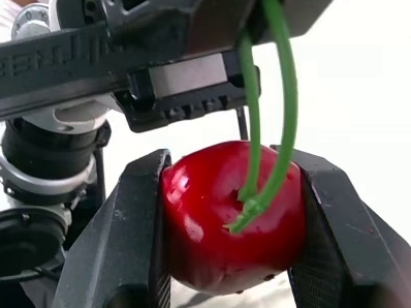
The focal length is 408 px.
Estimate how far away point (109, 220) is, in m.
0.066
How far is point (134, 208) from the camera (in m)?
0.068
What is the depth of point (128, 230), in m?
0.064
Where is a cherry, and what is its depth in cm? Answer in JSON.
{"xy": [231, 215], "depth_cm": 7.0}
